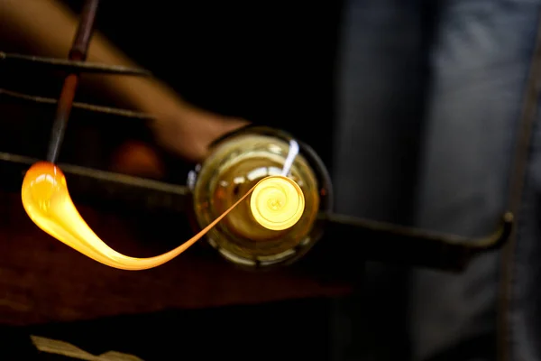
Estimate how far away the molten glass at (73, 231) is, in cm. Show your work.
Endpoints: (21, 199), (301, 217)
Actual span ≈ 19.0 cm
Span in pixels = √((301 - 21)² + (217 - 199)²) = 281 px
Focal length ≈ 1400 px
Depth = focal length · actual span / span in pixels = 1400 · 19.0 / 281 = 94.7 cm
